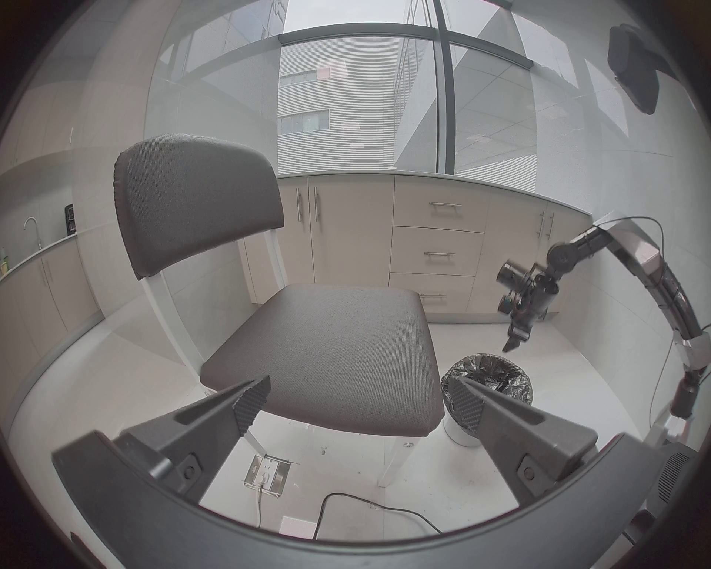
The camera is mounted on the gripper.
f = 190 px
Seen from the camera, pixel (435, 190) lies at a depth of 733 mm.
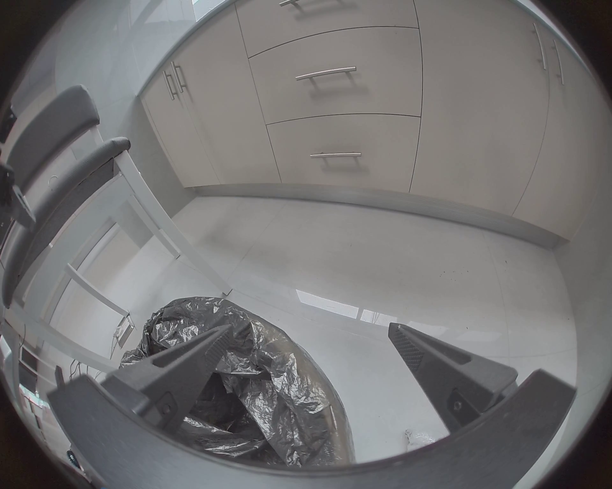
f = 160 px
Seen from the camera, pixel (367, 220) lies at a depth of 547 mm.
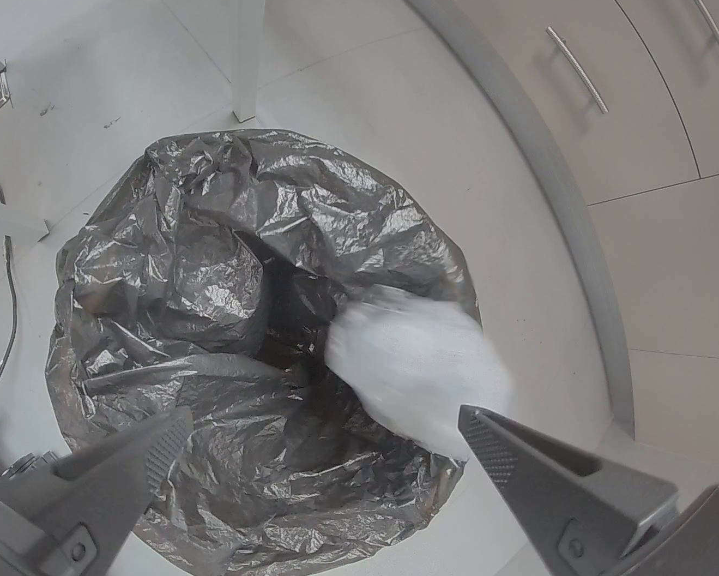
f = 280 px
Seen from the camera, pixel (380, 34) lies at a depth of 420 mm.
